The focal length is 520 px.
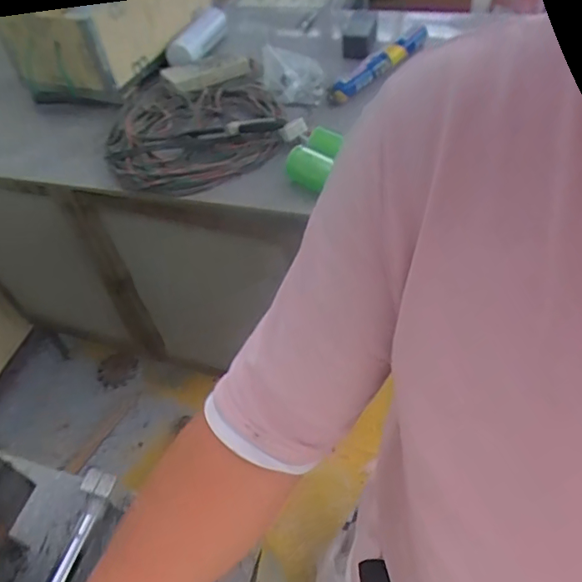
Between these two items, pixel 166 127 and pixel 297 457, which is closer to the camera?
pixel 297 457

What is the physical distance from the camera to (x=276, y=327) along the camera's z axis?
349 millimetres

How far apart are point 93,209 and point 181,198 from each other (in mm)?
264

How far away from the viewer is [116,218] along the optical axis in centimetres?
100.0

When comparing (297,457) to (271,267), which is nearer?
(297,457)

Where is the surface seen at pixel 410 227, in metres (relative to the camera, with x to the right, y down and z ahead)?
(0.059, -0.031, 0.253)

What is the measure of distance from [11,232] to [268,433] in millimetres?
1088

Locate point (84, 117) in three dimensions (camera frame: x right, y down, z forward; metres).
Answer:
(-0.425, -0.356, 1.063)

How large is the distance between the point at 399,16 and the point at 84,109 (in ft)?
2.235

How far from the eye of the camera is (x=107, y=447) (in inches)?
65.02

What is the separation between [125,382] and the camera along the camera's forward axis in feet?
5.896

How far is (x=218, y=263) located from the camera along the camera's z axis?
90.5 cm

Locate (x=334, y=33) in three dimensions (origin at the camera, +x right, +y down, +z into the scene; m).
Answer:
(0.135, -0.791, 1.586)

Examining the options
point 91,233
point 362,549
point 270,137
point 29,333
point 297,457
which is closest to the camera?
point 297,457

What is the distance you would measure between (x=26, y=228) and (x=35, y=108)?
26.9cm

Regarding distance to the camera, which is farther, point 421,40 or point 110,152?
point 421,40

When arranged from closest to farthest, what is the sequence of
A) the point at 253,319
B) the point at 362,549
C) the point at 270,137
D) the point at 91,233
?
the point at 362,549 < the point at 270,137 < the point at 253,319 < the point at 91,233

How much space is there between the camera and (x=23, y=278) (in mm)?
1384

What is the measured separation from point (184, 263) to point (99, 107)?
42.6 centimetres

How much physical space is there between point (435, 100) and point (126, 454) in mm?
1655

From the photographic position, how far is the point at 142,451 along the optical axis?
5.549 ft

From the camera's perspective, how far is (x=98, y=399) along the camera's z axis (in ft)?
6.098

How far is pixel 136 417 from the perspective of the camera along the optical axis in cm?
168.1
